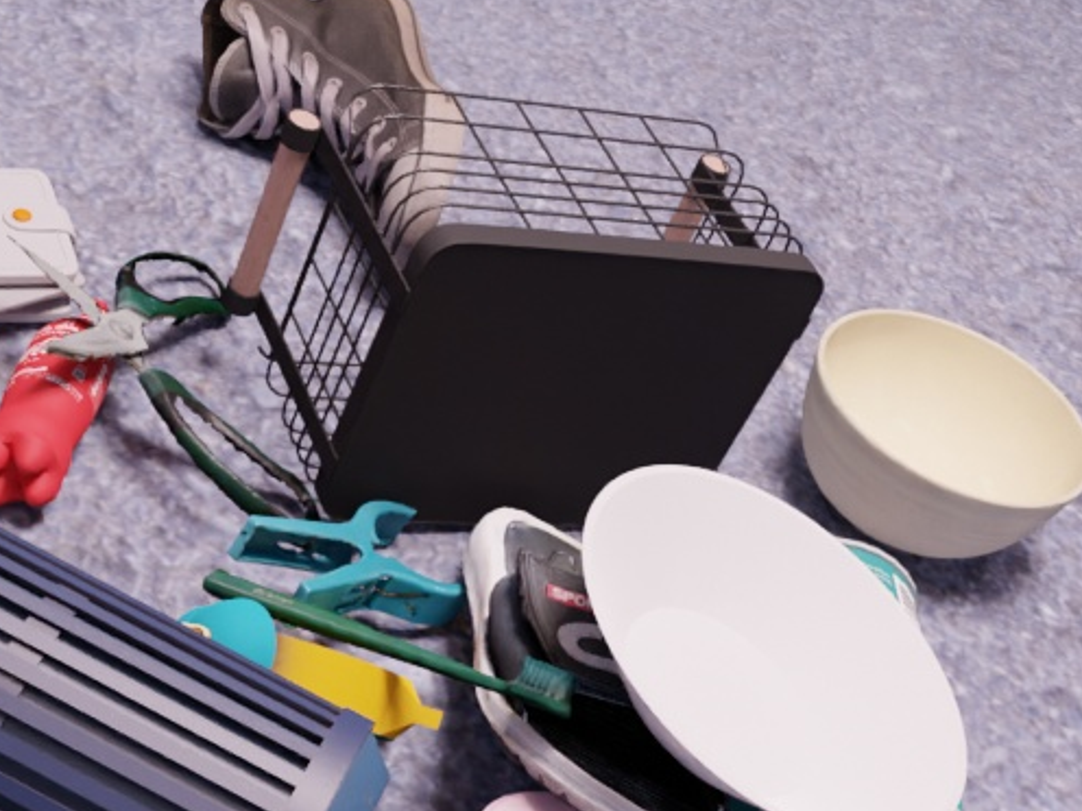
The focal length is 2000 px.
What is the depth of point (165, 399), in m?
0.938
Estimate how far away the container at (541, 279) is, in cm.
94.6
